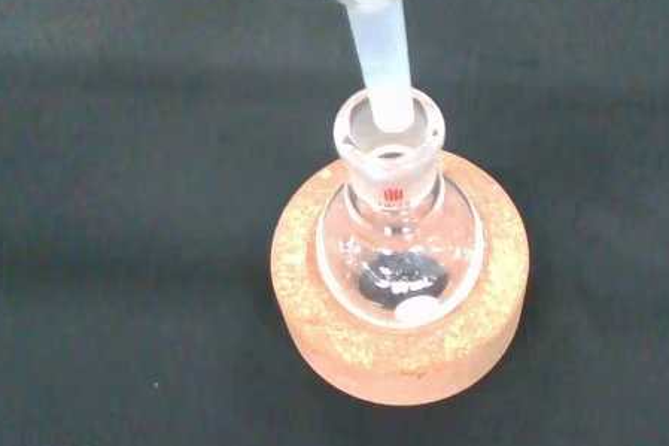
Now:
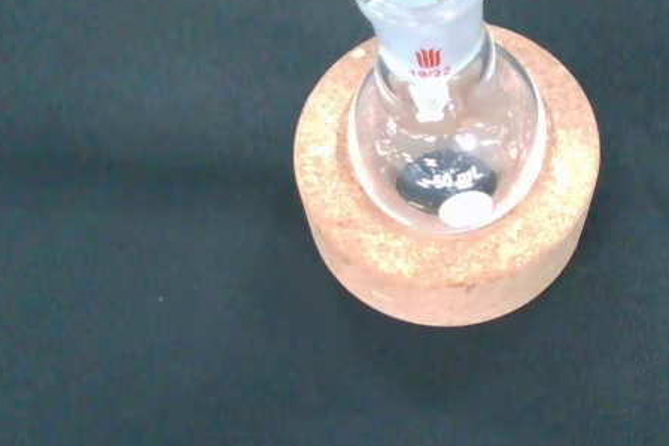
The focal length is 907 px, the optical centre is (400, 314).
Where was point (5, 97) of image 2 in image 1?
[17, 206]
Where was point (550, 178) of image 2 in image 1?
[487, 280]
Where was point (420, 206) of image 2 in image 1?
[379, 304]
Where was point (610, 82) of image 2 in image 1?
[543, 191]
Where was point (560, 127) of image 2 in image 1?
[496, 237]
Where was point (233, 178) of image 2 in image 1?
[218, 276]
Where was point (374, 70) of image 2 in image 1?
[343, 194]
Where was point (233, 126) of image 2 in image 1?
[218, 230]
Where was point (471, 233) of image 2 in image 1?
[421, 328]
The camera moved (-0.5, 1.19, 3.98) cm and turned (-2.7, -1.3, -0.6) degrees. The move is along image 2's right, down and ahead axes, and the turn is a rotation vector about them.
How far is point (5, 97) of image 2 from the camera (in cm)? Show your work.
In image 1: (17, 206)
Lens distortion: small
With the camera's turn undone = (17, 206) rotated by (2.7, 1.3, 0.6) degrees = (40, 160)
Shift in y = 160 - 97 = 63 px
Pixels from centre = 160 - 314 = -154 px
Depth = (focal length * move down - pixels from centre * move ahead) / shift = (907 * 1.19 - (-154) * 3.98) / 63 = (1079.33 - (-612.92)) / 63 = 1692.25 / 63 = 26.9 cm
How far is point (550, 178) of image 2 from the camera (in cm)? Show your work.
In image 1: (487, 280)
Lens distortion: small
With the camera's turn undone = (487, 280) rotated by (2.7, 1.3, 0.6) degrees = (509, 238)
Shift in y = 238 - 178 = 60 px
Pixels from centre = 238 - 314 = -76 px
Depth = (focal length * move down - pixels from centre * move ahead) / shift = (907 * 1.19 - (-76) * 3.98) / 60 = (1079.33 - (-302.48)) / 60 = 1381.81 / 60 = 23.0 cm
